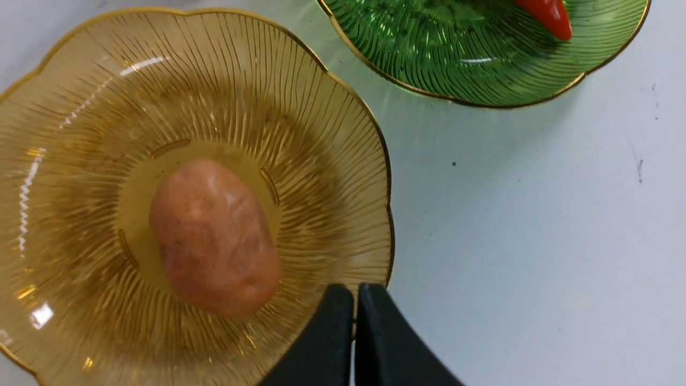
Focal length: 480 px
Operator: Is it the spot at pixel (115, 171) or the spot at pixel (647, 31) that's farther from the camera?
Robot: The spot at pixel (647, 31)
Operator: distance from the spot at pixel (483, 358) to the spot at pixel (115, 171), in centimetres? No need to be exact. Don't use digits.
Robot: Twenty-seven centimetres
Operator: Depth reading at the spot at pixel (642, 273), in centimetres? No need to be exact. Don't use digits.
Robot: Thirty-five centimetres
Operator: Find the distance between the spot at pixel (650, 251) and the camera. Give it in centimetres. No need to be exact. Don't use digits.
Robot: Thirty-five centimetres
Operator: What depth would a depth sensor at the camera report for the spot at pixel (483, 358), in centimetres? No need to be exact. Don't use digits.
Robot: Thirty-three centimetres
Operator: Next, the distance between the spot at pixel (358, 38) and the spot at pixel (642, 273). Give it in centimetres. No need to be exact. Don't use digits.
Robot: Twenty-six centimetres
